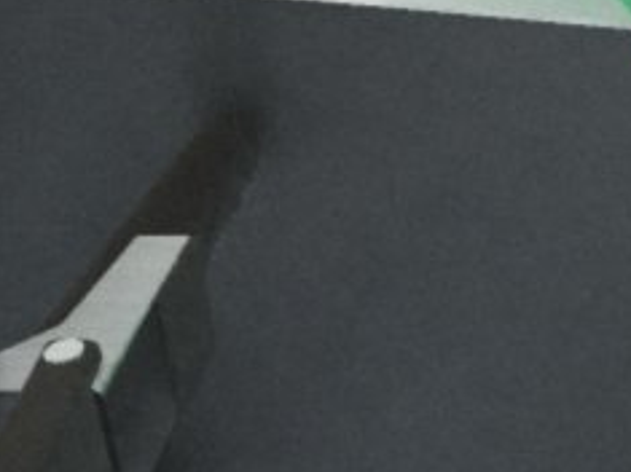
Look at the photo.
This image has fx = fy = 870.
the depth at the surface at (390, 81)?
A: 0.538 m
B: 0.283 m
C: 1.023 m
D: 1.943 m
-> C
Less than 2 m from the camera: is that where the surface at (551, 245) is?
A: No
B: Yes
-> B
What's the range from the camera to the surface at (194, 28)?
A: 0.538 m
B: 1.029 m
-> B
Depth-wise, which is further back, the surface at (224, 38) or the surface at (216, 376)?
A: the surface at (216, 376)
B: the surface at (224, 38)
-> A
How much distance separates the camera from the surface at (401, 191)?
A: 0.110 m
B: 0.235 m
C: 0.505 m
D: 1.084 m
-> D
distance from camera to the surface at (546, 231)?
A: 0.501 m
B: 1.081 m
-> B
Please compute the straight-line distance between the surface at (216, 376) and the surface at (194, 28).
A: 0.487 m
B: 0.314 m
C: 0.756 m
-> A
